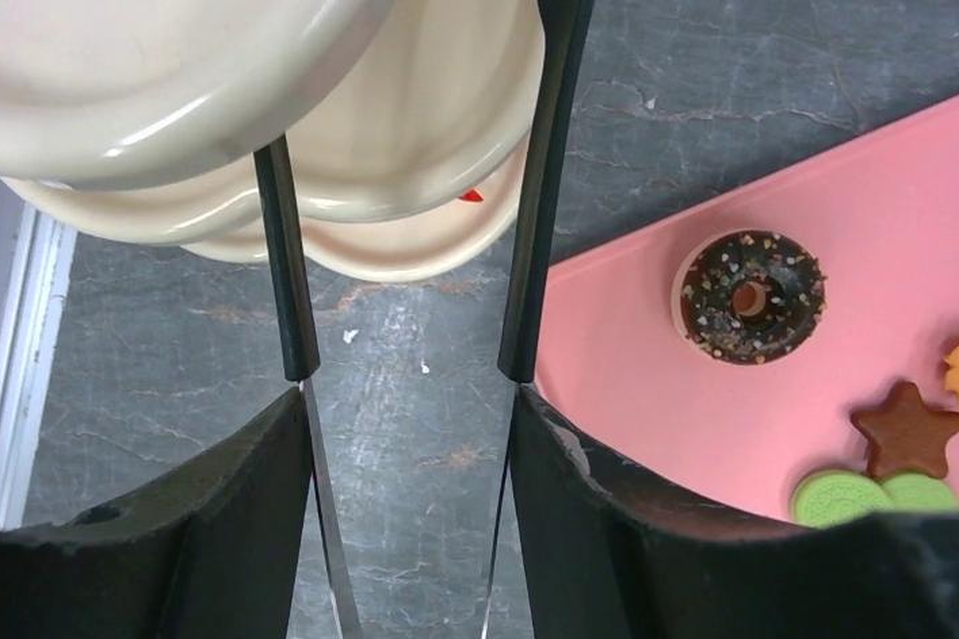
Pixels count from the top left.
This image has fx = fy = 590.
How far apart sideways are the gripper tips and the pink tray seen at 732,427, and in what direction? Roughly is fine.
173 mm right
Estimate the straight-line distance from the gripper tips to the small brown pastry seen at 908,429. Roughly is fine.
approx. 290 mm
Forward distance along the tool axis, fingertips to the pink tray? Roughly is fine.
approx. 77 mm
